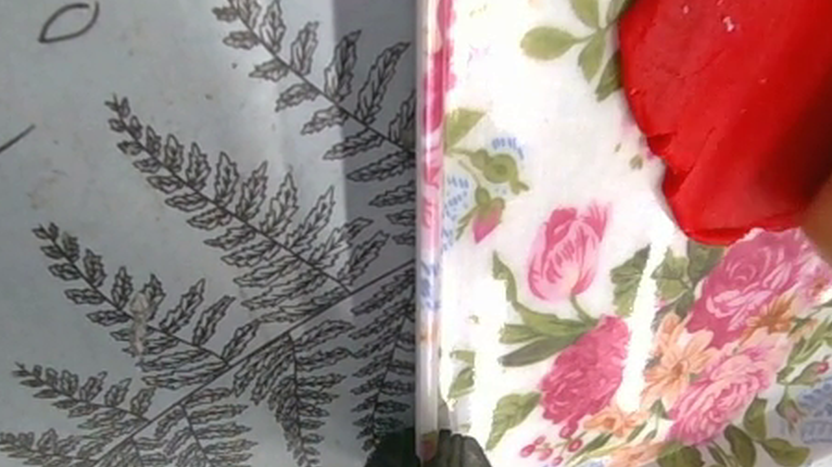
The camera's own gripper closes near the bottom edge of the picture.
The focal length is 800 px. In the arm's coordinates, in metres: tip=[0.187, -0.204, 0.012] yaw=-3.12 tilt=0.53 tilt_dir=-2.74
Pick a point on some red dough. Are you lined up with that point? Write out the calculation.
Red dough: pixel (784, 15)
Where the gripper would land: (423, 437)
Gap right in the picture ≈ 0.058 m
Gap up in the picture ≈ 0.073 m
Picture right, in the arm's axes = (cos(yaw), sin(yaw)) = (cos(-3.12), sin(-3.12)) = (-1.000, -0.022)
Picture up, in the arm's axes = (-sin(yaw), cos(yaw)) = (0.022, -1.000)
Move = gap right × picture right + gap up × picture up = 0.058 × (-1.000, -0.022) + 0.073 × (0.022, -1.000) = (-0.056, -0.074) m
Target = tip + move = (0.187, -0.204) + (-0.056, -0.074) = (0.131, -0.278) m
Length of the move = √((-0.056)² + (-0.074)²) = 0.093 m
Lined up (within 0.02 m)? 0.093 ≥ 0.02, so no
